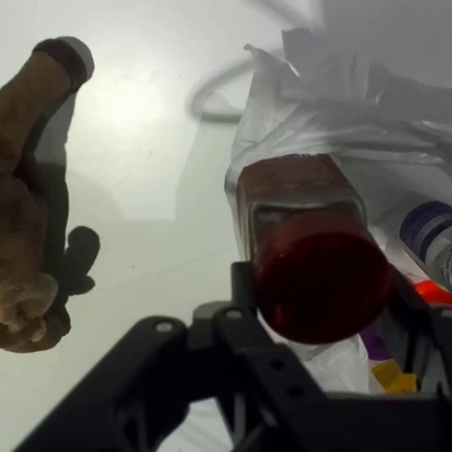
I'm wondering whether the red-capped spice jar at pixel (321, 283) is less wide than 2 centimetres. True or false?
False

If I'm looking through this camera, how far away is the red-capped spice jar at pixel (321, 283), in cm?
14.7 centimetres

